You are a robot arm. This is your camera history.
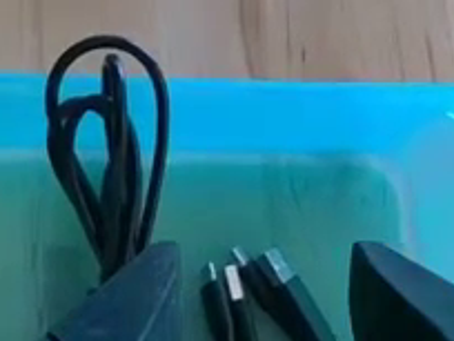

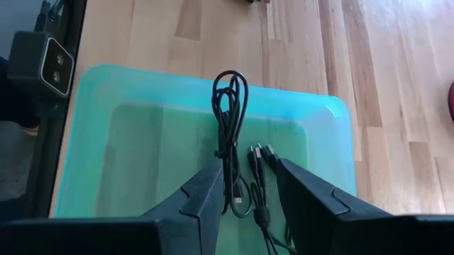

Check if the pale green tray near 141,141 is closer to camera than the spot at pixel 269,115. yes
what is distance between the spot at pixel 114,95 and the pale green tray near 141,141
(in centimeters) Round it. 6
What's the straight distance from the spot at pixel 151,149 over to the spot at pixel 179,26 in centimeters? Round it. 16
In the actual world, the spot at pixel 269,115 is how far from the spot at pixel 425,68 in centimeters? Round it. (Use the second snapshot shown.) 30
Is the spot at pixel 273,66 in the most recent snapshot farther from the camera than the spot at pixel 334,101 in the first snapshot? yes
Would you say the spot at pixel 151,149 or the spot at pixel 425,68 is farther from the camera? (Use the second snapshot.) spot at pixel 425,68
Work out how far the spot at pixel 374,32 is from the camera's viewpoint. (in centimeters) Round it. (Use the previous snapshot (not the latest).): 30
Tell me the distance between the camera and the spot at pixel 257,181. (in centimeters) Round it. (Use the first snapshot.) 27
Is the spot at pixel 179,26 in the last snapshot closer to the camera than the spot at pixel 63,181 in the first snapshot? no
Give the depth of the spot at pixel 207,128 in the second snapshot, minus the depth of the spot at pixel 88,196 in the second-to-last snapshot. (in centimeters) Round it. 7
